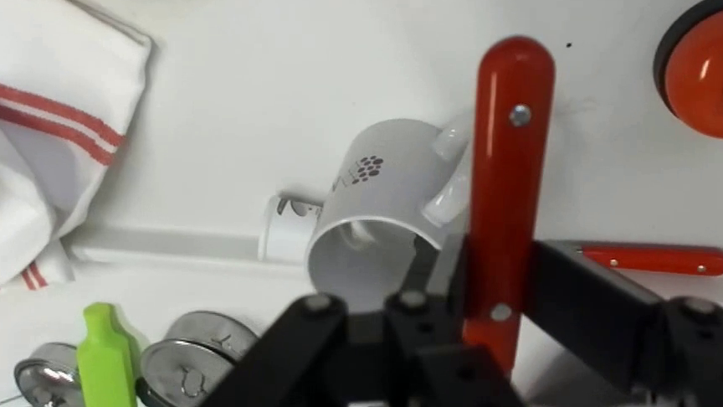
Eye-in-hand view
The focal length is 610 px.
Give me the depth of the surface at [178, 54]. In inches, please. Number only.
14.9
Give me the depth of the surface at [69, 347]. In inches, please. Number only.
23.3
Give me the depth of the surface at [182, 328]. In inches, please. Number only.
20.7
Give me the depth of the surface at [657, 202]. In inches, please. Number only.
14.6
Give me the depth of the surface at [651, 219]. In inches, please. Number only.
14.9
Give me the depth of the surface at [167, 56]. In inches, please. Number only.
15.1
